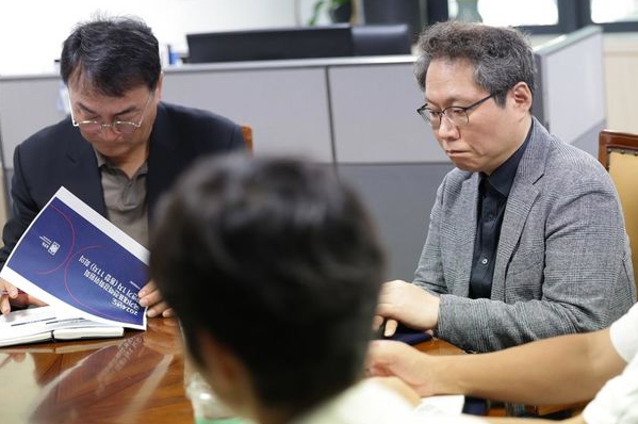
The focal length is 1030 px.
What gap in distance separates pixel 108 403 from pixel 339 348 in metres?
0.92

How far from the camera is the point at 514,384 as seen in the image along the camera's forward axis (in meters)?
1.45

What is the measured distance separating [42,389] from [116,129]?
2.47ft

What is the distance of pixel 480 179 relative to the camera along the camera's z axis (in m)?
2.01

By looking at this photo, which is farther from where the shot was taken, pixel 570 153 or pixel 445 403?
pixel 570 153

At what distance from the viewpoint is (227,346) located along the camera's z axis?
0.74 m

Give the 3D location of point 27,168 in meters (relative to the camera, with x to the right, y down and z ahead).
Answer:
(-0.68, -0.10, 2.43)

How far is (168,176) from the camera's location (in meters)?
2.36

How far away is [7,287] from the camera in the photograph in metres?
2.08

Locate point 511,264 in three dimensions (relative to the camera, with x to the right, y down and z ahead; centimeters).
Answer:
(35, 10, 187)

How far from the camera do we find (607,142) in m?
2.17

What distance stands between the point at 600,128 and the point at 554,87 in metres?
0.58

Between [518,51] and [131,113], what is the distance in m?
0.84

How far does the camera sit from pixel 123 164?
238 centimetres

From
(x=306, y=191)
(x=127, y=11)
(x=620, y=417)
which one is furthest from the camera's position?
(x=127, y=11)

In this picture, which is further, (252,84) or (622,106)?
(622,106)

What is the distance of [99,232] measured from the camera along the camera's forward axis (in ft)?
6.23

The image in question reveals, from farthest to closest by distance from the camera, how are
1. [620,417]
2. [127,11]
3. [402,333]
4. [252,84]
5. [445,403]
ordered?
[127,11]
[252,84]
[402,333]
[445,403]
[620,417]

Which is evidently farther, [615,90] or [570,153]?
[615,90]

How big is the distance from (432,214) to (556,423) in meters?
0.92

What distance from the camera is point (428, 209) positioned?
358 cm

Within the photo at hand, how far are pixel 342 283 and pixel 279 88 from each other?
2.95 meters

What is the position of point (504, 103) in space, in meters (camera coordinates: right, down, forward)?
(0.35, -0.20, 1.93)
